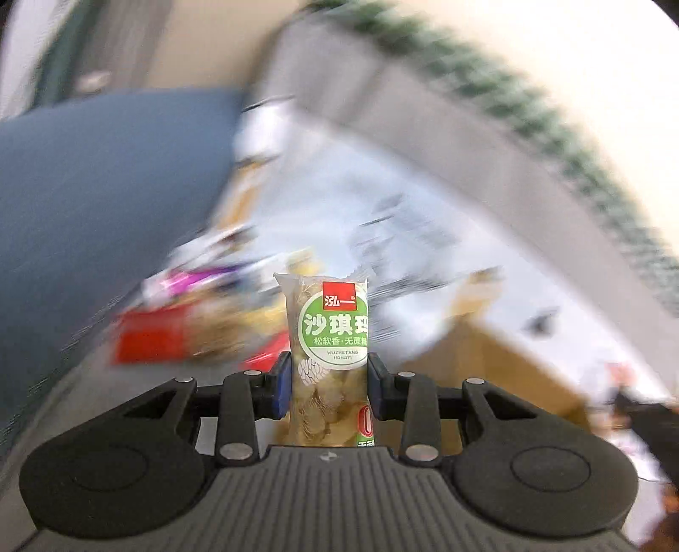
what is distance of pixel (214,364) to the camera About 28.3 centimetres.
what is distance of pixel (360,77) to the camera About 42.2 centimetres.
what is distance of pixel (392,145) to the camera About 45.7 centimetres.
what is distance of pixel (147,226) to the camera About 23.4 centimetres.
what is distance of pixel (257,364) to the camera About 29.5 centimetres.
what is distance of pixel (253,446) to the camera About 6.2 centimetres.
